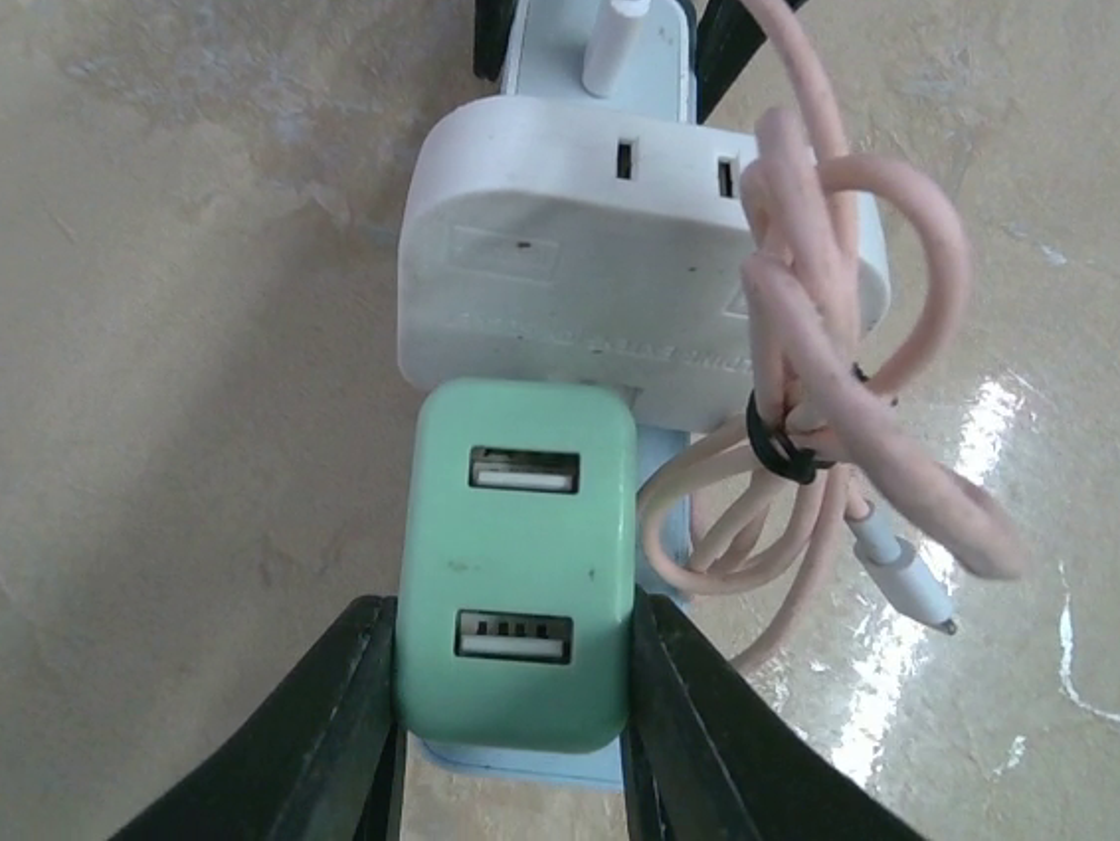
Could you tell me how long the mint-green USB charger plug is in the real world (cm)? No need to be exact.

Somewhere around 4cm.

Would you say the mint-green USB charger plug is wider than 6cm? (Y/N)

N

